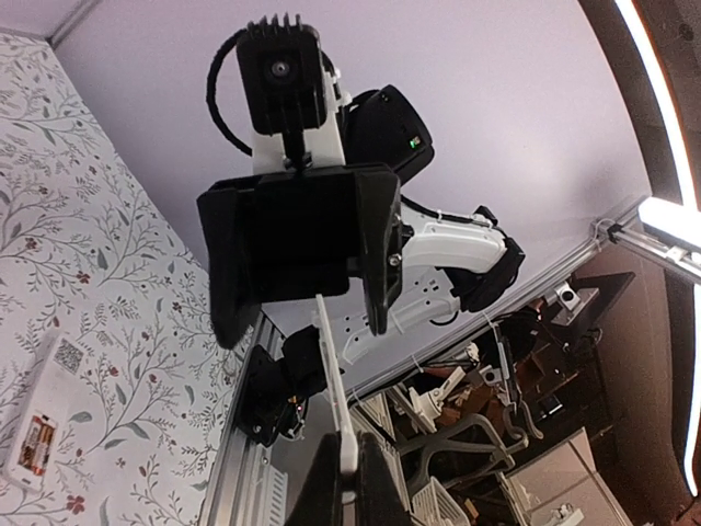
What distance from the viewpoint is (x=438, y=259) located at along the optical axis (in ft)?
1.32

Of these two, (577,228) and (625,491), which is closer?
(577,228)

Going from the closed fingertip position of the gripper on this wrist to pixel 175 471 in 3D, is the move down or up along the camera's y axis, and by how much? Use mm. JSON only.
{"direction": "down", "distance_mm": 171}

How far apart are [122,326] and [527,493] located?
371.4cm

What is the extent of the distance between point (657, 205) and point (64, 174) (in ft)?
3.28

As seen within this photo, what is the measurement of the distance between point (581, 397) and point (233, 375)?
461.5cm

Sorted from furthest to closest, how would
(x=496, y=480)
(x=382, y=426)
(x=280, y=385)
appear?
(x=496, y=480) > (x=382, y=426) > (x=280, y=385)

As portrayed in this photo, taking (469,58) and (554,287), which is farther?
(554,287)

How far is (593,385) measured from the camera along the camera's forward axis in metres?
3.73

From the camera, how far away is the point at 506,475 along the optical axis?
9.365ft

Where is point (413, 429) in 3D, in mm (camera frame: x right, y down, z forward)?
(303, 783, 1569)

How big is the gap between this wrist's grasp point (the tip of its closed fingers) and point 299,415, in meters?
0.57

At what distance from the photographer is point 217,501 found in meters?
0.34

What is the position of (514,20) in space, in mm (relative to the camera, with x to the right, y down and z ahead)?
(324, -460, 576)

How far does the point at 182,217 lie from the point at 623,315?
153.61 inches

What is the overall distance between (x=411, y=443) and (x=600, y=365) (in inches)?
130.85

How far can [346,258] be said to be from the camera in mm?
204

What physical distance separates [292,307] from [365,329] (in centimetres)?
28.4

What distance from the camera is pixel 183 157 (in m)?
0.63

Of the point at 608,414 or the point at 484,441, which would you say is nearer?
the point at 484,441

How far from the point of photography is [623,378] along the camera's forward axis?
314.8 cm

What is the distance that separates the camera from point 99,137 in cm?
52.1

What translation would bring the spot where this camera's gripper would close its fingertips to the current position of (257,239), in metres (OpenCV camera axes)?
(-0.048, -0.062, 0.104)

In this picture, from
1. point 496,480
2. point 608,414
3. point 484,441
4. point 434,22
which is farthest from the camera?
point 608,414

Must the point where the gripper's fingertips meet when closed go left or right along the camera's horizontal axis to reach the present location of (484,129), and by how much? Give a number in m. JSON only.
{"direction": "right", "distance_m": 0.260}

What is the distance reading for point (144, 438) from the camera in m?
0.31

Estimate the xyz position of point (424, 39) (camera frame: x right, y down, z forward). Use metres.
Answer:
(0.140, -0.392, 0.588)
